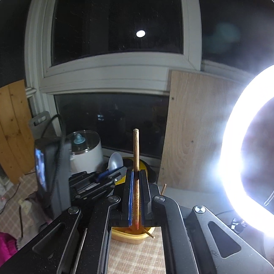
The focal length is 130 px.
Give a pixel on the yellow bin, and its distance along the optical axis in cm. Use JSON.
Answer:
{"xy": [130, 237], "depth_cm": 19.9}

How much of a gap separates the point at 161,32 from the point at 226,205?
650 millimetres

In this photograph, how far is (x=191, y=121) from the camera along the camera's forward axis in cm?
35.7

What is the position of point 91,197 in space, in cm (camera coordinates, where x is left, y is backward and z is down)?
(5.9, -14.8, 7.8)

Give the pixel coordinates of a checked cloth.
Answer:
(136, 257)

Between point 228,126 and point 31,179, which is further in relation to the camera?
point 31,179

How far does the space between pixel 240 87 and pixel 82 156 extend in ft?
1.838

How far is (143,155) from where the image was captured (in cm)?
60.3

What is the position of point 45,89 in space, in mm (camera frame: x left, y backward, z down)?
(453, -497, -241)

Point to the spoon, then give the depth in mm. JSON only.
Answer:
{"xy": [115, 161], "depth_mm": 230}

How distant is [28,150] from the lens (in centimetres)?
48.2

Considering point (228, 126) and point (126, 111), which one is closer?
point (228, 126)

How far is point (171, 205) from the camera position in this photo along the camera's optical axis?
0.070m

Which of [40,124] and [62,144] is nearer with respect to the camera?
[62,144]

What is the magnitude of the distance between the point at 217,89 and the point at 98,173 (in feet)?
1.190

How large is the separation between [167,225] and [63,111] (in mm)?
726

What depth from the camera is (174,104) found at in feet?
1.165

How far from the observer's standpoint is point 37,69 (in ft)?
1.453

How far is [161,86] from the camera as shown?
369mm

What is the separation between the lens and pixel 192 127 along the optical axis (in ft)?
1.190

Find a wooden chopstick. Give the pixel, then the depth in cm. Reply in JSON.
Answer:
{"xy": [136, 152], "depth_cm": 12.3}
